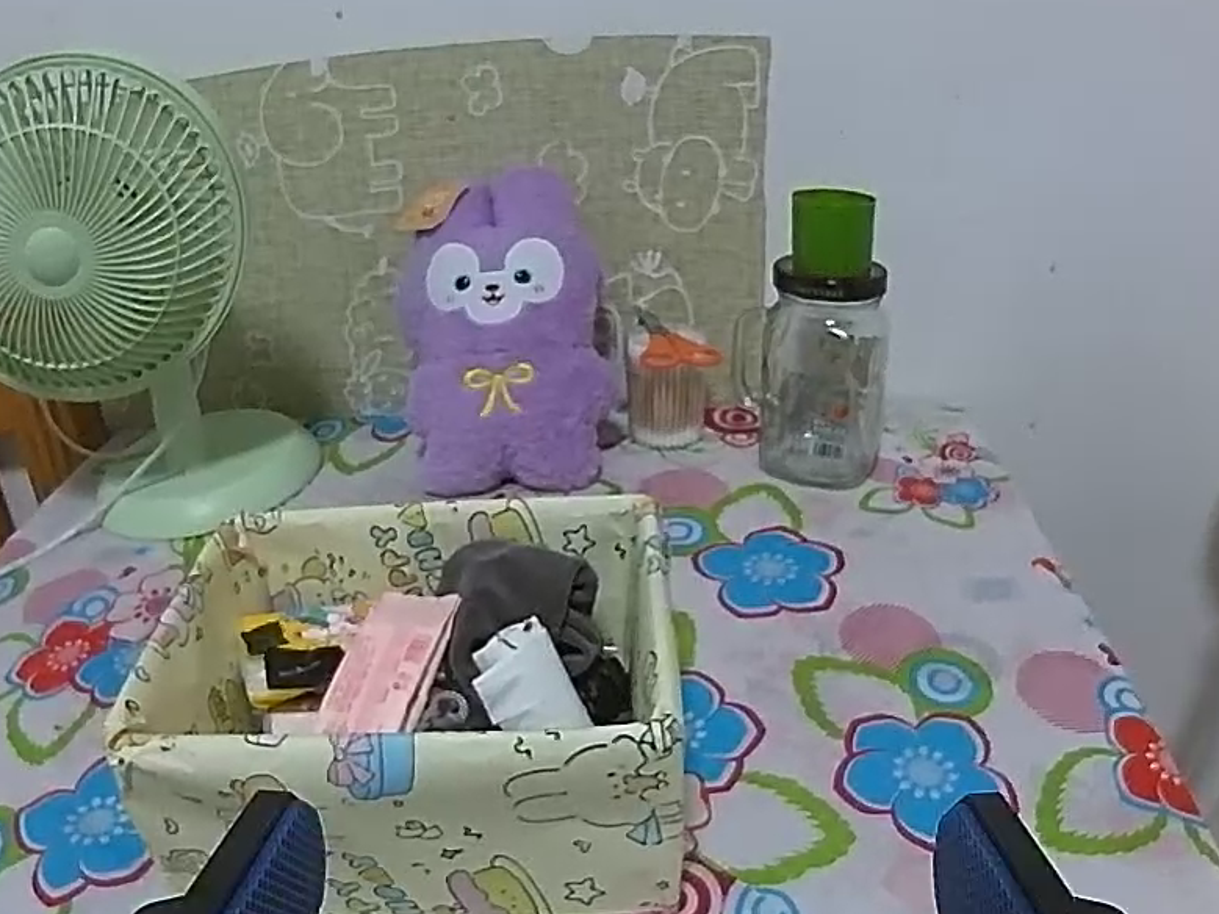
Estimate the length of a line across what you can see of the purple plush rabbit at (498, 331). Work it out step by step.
Real size ~ 12.2 cm
Edges: (409, 340), (593, 323)
Apparent size = sqrt((593 - 409)**2 + (340 - 323)**2) = 185 px
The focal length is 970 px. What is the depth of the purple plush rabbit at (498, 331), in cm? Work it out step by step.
Distance from the camera = focal length * real size / apparent size = 970 * 12.2 / 185 = 64.0 cm
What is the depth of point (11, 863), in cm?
35.7
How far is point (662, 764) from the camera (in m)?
0.296
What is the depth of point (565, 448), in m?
0.619
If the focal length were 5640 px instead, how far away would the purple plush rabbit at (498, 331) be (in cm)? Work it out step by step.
Distance from the camera = focal length * real size / apparent size = 5640 * 12.2 / 185 = 371.9 cm
